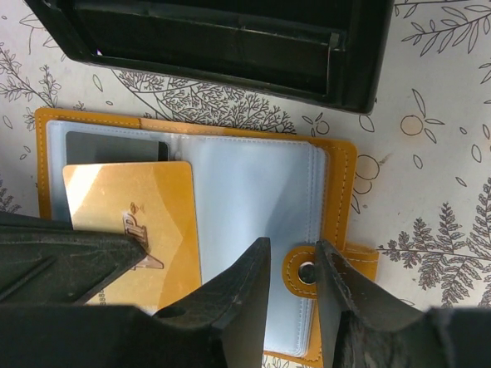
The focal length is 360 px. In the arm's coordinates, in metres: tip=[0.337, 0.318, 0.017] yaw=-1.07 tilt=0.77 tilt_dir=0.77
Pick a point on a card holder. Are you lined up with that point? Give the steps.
Card holder: pixel (341, 151)
Where the gripper would land, going straight down: (294, 245)
Offset right in the picture ≈ 0.018 m
Offset up in the picture ≈ 0.040 m
Picture right, in the arm's axes = (cos(yaw), sin(yaw)) = (cos(-1.07), sin(-1.07)) = (0.480, -0.877)
Picture up, in the arm's axes = (-sin(yaw), cos(yaw)) = (0.877, 0.480)
Move = offset right × picture right + offset up × picture up = 0.018 × (0.480, -0.877) + 0.040 × (0.877, 0.480) = (0.044, 0.003) m
Goal = tip + move = (0.337, 0.318) + (0.044, 0.003) = (0.381, 0.321) m
Length of the move = √(0.044² + 0.003²) = 0.044 m
Lined up (within 0.02 m)? 0.044 ≥ 0.02, so no
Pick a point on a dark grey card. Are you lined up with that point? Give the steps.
Dark grey card: pixel (91, 149)
Where the gripper would land, going straight down: (294, 245)
Offset right in the picture ≈ -0.098 m
Offset up in the picture ≈ 0.042 m
Picture right, in the arm's axes = (cos(yaw), sin(yaw)) = (cos(-1.07), sin(-1.07)) = (0.480, -0.877)
Picture up, in the arm's axes = (-sin(yaw), cos(yaw)) = (0.877, 0.480)
Move = offset right × picture right + offset up × picture up = -0.098 × (0.480, -0.877) + 0.042 × (0.877, 0.480) = (-0.010, 0.106) m
Goal = tip + move = (0.337, 0.318) + (-0.010, 0.106) = (0.327, 0.424) m
Length of the move = √((-0.010)² + 0.106²) = 0.106 m
Lined up (within 0.02 m)? 0.106 ≥ 0.02, so no
